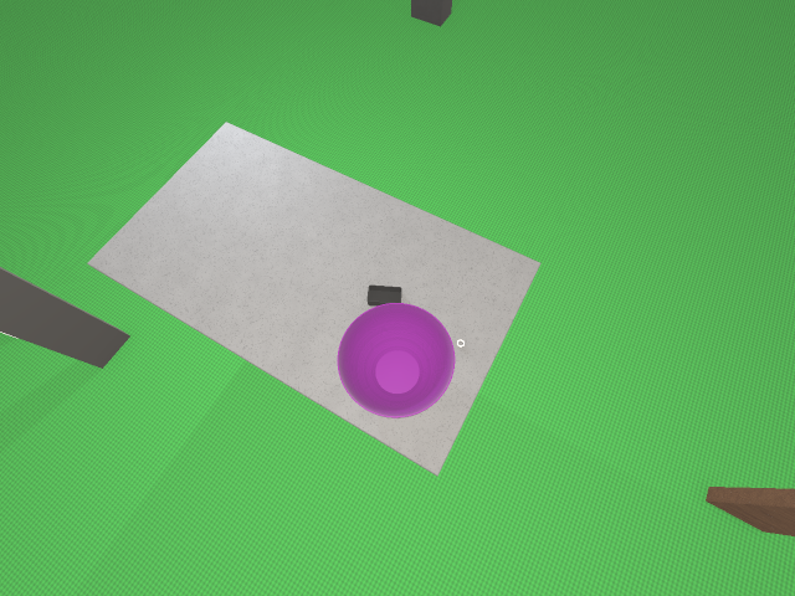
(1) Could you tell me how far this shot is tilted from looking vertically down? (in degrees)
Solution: About 24°
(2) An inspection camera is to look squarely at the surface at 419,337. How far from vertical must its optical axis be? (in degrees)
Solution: About 54°
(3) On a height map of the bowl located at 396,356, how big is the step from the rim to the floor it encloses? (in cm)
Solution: About 13.6cm
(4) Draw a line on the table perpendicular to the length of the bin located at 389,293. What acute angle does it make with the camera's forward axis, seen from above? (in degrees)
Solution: About 5°
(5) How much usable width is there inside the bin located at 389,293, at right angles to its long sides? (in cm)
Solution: About 4.5cm
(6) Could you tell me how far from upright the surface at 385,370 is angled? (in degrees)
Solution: About 90°
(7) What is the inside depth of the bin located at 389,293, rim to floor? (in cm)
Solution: About 2.9cm
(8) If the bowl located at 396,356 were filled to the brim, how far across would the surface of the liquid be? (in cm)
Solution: About 25.4cm
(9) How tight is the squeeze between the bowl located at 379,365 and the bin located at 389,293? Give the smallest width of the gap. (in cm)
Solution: About 7.6cm
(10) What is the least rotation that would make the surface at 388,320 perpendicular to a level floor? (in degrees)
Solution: About 25°
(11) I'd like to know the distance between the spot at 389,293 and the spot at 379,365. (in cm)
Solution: About 20.4cm
